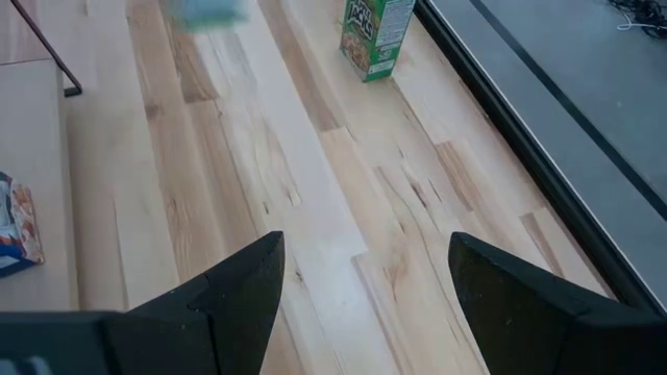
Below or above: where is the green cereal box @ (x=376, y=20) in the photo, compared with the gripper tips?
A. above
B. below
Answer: A
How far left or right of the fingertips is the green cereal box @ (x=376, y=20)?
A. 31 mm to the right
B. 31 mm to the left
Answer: A
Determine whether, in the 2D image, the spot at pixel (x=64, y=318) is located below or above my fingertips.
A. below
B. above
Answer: A
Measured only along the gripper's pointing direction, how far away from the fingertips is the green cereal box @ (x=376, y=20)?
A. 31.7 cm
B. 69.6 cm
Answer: A
